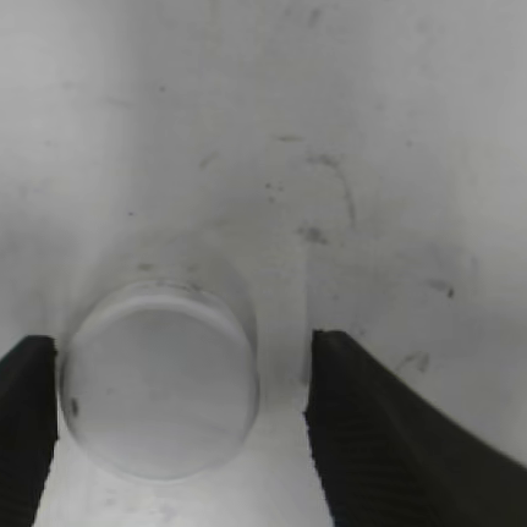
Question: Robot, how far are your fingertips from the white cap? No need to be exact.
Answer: about 1 centimetre

